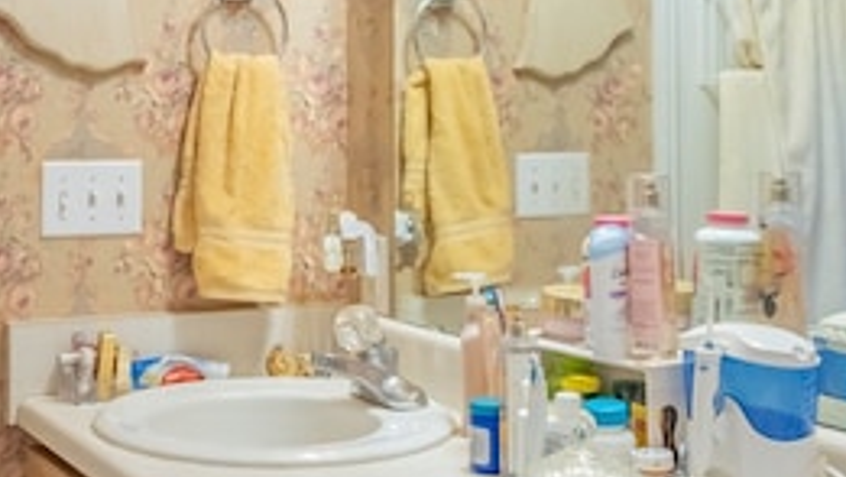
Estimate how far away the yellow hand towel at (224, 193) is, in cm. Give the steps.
Endpoints: (233, 51), (233, 306)
True size ~ 38.7 cm
Size in the image = 306 - 51 = 255 px
Focal length ~ 1370 px
Depth = focal length * true size / size in the image = 1370 * 38.7 / 255 = 207.9 cm
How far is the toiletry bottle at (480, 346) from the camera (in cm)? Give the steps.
Endpoints: (483, 287), (483, 399)
True size ~ 13.8 cm
Size in the image = 399 - 287 = 112 px
Depth = focal length * true size / size in the image = 1370 * 13.8 / 112 = 168.8 cm
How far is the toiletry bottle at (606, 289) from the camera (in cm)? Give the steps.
Endpoints: (607, 217), (604, 359)
True size ~ 16.0 cm
Size in the image = sqrt((607 - 604)**2 + (359 - 217)**2) = 142 px
Depth = focal length * true size / size in the image = 1370 * 16.0 / 142 = 154.4 cm
